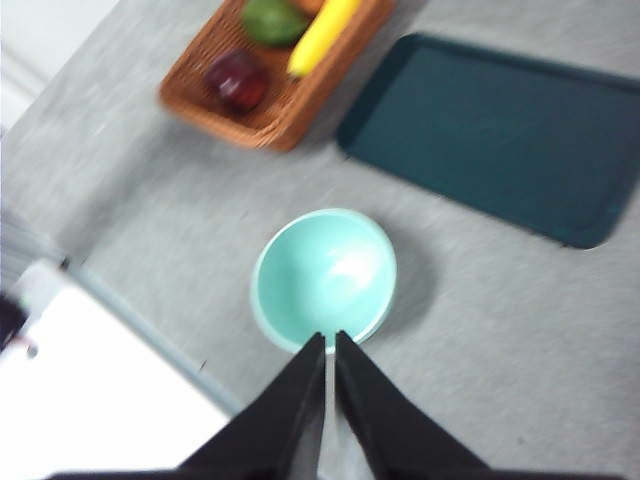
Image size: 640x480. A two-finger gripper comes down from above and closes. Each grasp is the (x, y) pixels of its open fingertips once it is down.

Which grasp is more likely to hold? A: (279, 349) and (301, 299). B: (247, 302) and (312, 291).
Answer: B

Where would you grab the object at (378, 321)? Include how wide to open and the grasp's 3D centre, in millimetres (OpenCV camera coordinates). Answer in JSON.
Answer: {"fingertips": [[342, 203], [347, 263]], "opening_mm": 59, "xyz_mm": [15, -6, 397]}

